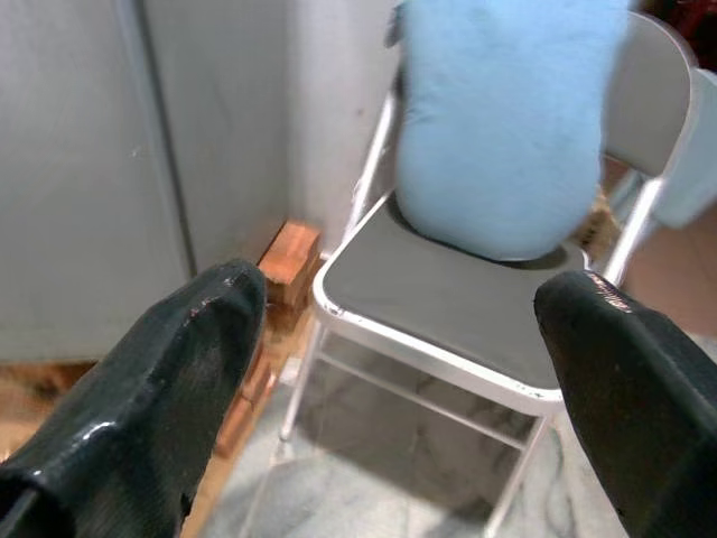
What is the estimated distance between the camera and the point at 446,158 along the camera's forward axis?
0.636 m

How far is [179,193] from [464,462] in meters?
0.700

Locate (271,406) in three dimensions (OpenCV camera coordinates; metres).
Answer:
(-0.179, 0.287, 0.908)

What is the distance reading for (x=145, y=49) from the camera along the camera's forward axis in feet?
1.454

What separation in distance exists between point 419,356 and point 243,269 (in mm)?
487

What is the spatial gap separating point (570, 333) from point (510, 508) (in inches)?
34.39

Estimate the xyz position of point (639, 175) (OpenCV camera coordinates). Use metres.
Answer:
(0.385, -0.123, 0.617)

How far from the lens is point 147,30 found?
442 mm

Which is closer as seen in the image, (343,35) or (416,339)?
(416,339)

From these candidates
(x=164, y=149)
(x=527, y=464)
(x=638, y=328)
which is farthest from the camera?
(x=527, y=464)

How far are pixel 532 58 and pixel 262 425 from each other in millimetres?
773

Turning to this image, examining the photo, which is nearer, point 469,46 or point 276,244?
point 469,46

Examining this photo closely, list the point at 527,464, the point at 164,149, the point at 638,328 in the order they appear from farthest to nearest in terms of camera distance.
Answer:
the point at 527,464, the point at 164,149, the point at 638,328

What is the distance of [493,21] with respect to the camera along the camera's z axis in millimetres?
574

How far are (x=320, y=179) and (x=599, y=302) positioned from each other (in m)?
0.914

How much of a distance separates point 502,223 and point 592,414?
586 millimetres

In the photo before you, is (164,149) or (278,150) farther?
(278,150)

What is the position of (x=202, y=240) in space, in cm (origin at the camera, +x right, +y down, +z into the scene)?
(-23.3, -3.6, 66.1)

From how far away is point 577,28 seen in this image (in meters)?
0.547

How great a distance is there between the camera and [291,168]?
94.9cm

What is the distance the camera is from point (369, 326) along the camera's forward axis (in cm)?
56.8

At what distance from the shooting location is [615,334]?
0.240 ft

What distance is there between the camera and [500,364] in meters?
0.545
